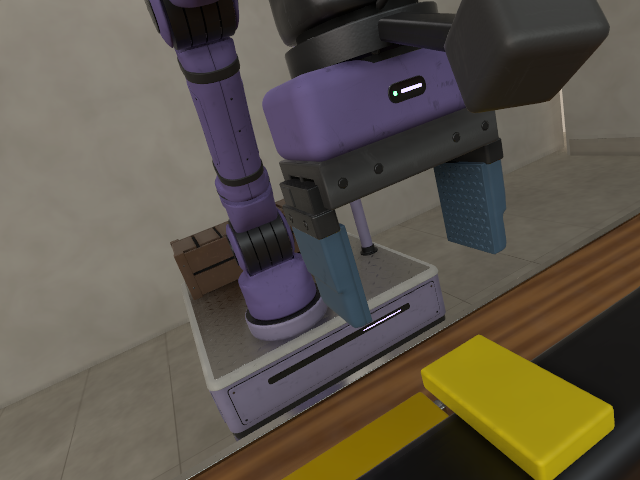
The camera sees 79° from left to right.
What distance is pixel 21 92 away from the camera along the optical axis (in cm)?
258.8

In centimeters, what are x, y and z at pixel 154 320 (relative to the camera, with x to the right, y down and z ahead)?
(-136.1, 66.2, 321.7)

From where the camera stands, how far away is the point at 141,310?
316.1cm

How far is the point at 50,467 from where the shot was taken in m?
2.135

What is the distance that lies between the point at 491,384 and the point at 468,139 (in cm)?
11.1

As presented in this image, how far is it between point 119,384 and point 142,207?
1.290 m

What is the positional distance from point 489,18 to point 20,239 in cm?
341.3

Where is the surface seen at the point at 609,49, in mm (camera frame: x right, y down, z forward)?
(2714, -1786, 3667)

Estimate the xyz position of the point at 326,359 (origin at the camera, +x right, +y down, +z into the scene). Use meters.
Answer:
(0.014, 0.256, 0.839)

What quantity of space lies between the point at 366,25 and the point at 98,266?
331.2 centimetres

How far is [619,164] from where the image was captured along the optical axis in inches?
146.85

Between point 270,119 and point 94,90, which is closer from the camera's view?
point 270,119

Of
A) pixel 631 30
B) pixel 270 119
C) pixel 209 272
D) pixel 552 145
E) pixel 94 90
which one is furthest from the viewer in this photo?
pixel 552 145

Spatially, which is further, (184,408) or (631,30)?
(631,30)

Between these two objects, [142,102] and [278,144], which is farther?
[142,102]

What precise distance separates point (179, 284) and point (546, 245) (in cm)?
281.8

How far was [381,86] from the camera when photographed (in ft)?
0.519

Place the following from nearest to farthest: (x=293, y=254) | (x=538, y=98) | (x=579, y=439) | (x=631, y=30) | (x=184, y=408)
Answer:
(x=538, y=98) < (x=579, y=439) < (x=293, y=254) < (x=184, y=408) < (x=631, y=30)

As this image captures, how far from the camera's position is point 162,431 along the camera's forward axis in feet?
7.006

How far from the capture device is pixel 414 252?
10.752 ft

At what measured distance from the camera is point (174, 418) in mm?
2207

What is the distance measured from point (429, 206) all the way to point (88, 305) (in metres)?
3.246

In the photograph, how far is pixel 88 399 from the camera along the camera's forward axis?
266.1cm
